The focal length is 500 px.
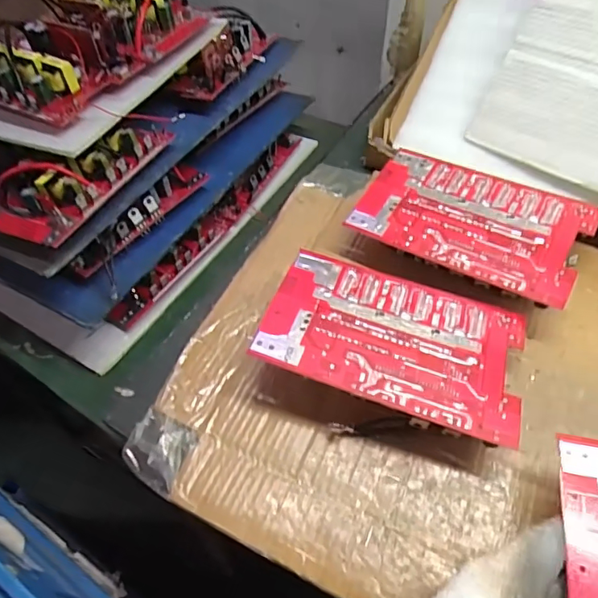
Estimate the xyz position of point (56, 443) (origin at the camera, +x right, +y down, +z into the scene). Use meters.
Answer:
(-0.684, 0.407, 1.369)

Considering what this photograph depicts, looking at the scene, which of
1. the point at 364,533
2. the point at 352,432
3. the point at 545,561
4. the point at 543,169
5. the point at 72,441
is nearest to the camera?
the point at 545,561

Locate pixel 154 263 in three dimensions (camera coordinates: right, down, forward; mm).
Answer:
(-165, -40, 564)

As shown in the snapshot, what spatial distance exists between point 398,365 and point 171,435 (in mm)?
185

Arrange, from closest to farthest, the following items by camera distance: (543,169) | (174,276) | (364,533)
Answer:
(364,533) → (543,169) → (174,276)

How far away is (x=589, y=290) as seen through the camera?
0.478 meters

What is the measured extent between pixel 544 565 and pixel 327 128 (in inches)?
25.64

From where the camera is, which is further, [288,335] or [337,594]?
[288,335]

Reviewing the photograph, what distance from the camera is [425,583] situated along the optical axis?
0.336m

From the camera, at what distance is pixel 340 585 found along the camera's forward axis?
0.333m

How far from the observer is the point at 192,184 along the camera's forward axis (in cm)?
59.9

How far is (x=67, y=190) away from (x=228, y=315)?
0.665 ft

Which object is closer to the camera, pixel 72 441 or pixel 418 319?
pixel 418 319

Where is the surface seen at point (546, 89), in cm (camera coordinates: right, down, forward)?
(23.2, -19.7, 49.3)

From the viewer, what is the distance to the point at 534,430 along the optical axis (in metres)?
0.397

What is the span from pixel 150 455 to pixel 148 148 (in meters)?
0.326

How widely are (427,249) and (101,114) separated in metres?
0.341

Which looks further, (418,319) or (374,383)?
(418,319)

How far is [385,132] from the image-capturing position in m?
0.565

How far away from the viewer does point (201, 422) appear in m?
0.399

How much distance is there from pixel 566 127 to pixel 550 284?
163 mm

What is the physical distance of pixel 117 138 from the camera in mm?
527

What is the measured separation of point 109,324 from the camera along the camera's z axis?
573mm
